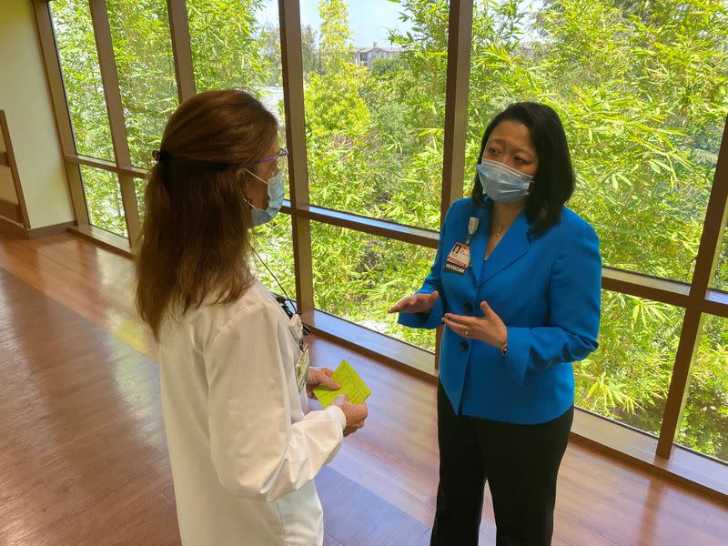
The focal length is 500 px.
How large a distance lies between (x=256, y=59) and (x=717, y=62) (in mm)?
3252

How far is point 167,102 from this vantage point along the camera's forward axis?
5.03 meters

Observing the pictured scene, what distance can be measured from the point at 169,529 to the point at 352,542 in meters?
0.78

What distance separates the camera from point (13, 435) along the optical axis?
264cm

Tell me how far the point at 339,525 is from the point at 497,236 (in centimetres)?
140

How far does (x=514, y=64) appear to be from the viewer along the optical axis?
9.04 feet

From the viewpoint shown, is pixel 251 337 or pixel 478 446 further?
pixel 478 446

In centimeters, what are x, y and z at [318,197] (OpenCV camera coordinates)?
(-37, -62, 410)

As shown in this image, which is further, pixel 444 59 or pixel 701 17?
pixel 444 59

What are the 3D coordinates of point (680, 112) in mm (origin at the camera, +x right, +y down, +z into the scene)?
(1419, -721, 2236)

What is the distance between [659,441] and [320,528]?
1.88 metres

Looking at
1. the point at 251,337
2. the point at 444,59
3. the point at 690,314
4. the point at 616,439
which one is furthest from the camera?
the point at 444,59

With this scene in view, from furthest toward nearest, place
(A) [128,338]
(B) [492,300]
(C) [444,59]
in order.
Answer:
(A) [128,338] > (C) [444,59] > (B) [492,300]

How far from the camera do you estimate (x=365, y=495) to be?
87.6 inches

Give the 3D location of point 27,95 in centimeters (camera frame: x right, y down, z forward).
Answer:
(-382, -202, 566)

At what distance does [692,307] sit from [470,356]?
4.01ft

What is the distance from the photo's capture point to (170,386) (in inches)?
41.1

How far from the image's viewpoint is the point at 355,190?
394 cm

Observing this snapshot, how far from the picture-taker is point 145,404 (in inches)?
114

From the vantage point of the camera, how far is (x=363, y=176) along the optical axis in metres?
3.86

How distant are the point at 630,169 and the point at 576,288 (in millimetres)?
1496

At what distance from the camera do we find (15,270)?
496 cm
